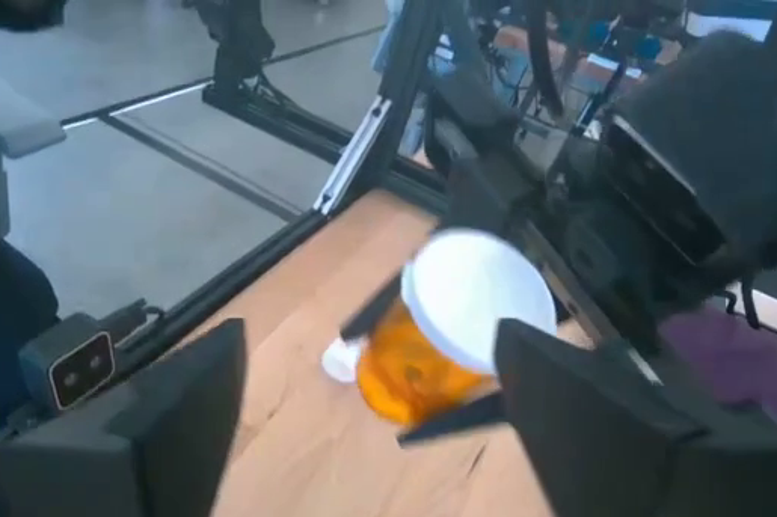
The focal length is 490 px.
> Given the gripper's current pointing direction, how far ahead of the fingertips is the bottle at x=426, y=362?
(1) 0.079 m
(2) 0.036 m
(2) 0.036 m
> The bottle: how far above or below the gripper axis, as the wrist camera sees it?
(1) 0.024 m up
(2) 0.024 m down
(2) 0.024 m down
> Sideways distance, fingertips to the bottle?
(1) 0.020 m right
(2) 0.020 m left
(1) 0.020 m right
